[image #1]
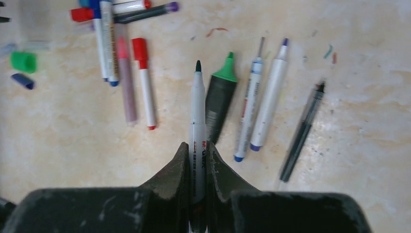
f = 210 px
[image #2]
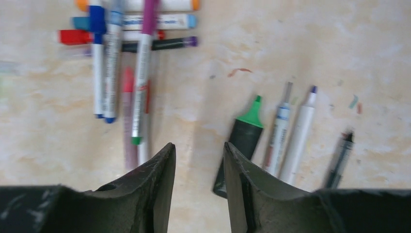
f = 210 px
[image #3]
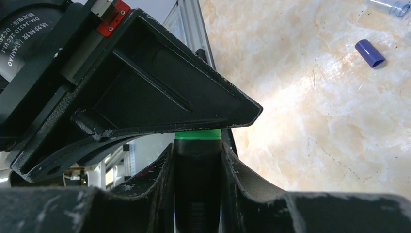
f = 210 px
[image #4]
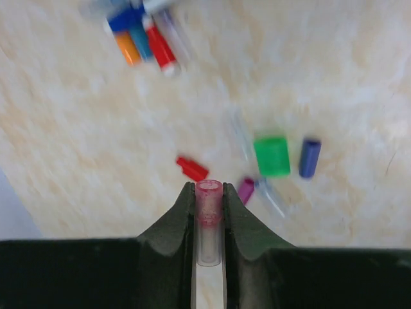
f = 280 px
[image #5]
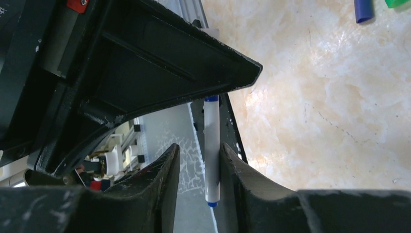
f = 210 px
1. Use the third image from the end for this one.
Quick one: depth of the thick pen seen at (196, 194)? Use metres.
Depth: 0.118m.
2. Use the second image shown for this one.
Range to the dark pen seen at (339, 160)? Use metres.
Estimated at 0.191m.
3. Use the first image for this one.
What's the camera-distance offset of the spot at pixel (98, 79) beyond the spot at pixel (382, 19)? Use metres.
By about 0.093m.
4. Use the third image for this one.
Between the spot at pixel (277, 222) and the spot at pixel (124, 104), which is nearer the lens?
It looks like the spot at pixel (277, 222) is nearer.
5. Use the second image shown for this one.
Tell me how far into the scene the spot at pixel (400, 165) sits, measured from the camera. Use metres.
I'd estimate 0.189m.
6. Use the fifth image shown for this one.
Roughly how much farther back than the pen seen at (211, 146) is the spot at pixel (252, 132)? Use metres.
Approximately 0.201m.
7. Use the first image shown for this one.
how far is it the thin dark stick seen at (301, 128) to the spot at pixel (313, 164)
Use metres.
They're about 0.039m apart.
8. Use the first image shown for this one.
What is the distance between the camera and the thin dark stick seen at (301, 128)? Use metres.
The depth is 0.204m.
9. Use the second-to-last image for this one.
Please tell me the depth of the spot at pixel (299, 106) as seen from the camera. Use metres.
It's 0.205m away.
